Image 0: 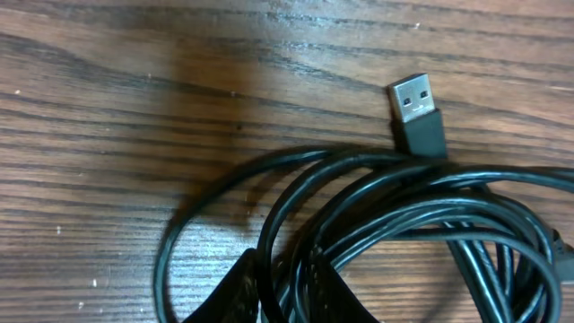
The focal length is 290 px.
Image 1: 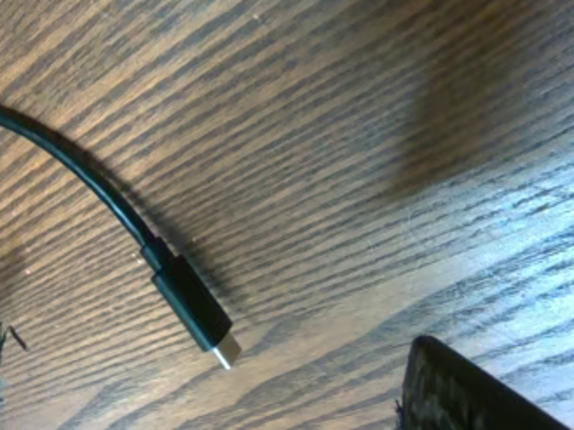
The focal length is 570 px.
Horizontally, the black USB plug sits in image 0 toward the right.
